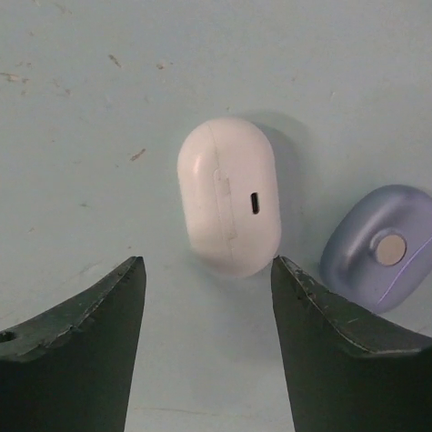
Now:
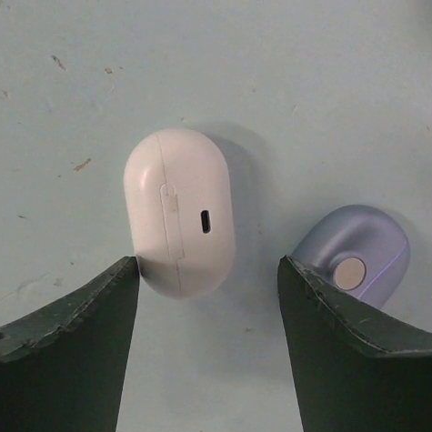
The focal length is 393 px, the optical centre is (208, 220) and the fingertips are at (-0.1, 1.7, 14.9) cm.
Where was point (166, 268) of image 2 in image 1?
[219, 248]
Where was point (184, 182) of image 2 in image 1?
[235, 167]
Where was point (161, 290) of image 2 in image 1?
[215, 269]
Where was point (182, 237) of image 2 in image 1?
[234, 219]
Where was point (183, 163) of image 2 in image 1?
[233, 149]
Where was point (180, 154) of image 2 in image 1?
[231, 140]
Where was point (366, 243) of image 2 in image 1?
[405, 220]
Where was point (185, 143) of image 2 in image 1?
[234, 130]
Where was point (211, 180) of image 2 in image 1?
[259, 164]
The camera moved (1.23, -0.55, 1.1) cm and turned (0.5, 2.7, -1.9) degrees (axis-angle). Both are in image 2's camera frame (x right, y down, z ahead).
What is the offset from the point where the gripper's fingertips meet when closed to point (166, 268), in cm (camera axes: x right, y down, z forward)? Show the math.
Match in image 1: (219, 248)
Lens distortion: small
Corrected for the turn = (219, 248) rotated by (-0.5, -2.7, 1.9) degrees = (199, 251)
Parallax in x = 199 − 166 = 33 px
Pixels from centre = 199 − 208 = -9 px
Depth = (focal length × move right − pixels from centre × move ahead) / parallax = (393 × 1.23 − (-9) × 1.1) / 33 = (483.39 − (-9.9)) / 33 = 493.29 / 33 = 14.9 cm
Right of the camera = (x − centre x) × depth / focal length = (166 − 208) × 14.9 / 393 = -1.6 cm
Down from the camera = (y − centre y) × depth / focal length = (268 − 220) × 14.9 / 393 = 1.8 cm
From the fingertips = (right, down, depth) − fingertips = (-1.6, 1.8, 14.9) − (-0.1, 1.7, 14.9) = (-1.5, 0.1, 0.0) cm
Between the fingers? yes
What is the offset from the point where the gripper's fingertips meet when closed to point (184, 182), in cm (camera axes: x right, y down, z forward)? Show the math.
Match in image 1: (235, 167)
Lens distortion: small
Corrected for the turn = (235, 167) rotated by (-0.5, -2.7, 1.9) degrees = (218, 171)
Parallax in x = 218 − 184 = 34 px
Pixels from centre = 218 − 208 = 10 px
Depth = (focal length × move right − pixels from centre × move ahead) / parallax = (393 × 1.23 − 10 × 1.1) / 34 = (483.39 − 11) / 34 = 472.39 / 34 = 13.9 cm
Right of the camera = (x − centre x) × depth / focal length = (184 − 208) × 13.9 / 393 = -0.8 cm
Down from the camera = (y − centre y) × depth / focal length = (182 − 220) × 13.9 / 393 = -1.3 cm
From the fingertips = (right, down, depth) − fingertips = (-0.8, -1.3, 13.9) − (-0.1, 1.7, 14.9) = (-0.7, -3.0, -1.0) cm
Between the fingers? no
